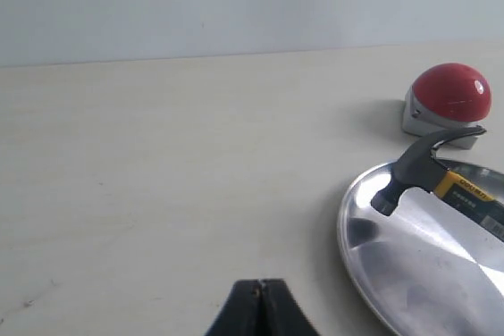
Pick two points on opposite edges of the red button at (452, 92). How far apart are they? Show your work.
Actual size ≈ 6.7 cm
Edge pixels: (444, 116), (462, 64)
Size in the image = √((462 − 444)² + (116 − 64)²) = 55 px
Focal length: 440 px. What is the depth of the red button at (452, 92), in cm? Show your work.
Distance = focal length × actual size ÷ size in the image = 440 × 6.7 ÷ 55 = 53.6 cm
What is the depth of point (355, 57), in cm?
67.2
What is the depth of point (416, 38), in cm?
73.2
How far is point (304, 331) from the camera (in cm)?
8.8
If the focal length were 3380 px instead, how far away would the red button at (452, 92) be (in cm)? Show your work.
Distance = focal length × actual size ÷ size in the image = 3380 × 6.7 ÷ 55 = 411.7 cm
